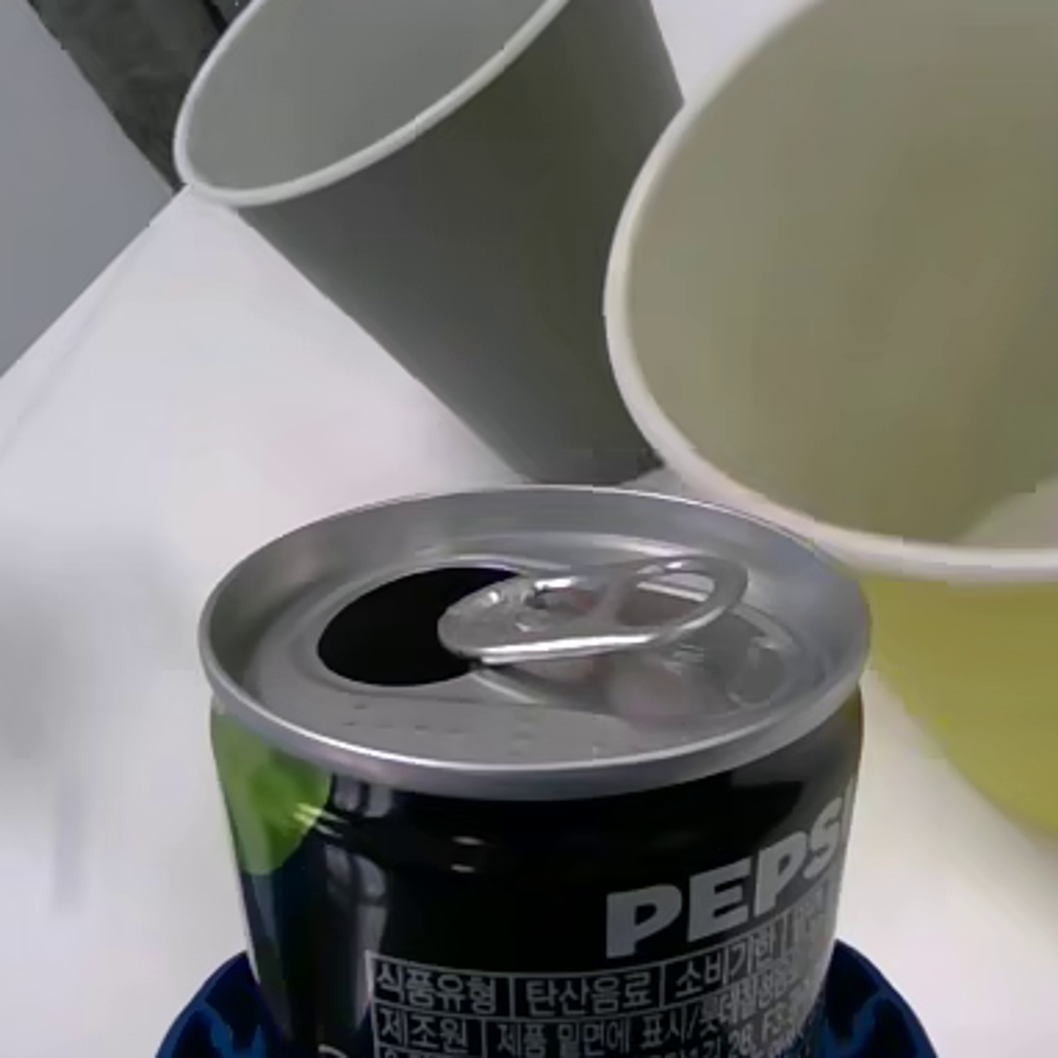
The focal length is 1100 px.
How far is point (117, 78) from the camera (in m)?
1.154
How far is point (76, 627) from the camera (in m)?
0.690
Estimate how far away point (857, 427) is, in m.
0.359
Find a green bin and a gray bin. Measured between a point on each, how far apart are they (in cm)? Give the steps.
Green bin: at (995, 364), depth: about 37.1 cm
Gray bin: at (438, 114), depth: about 34.1 cm
Offset across the image: about 20.1 cm
Depth offset = 37.1 - 34.1 = 3.0 cm
Distance = sqrt(offset across the image^2 + depth offset^2) = sqrt(20.1^2 + 3.0^2) = 20.3 cm
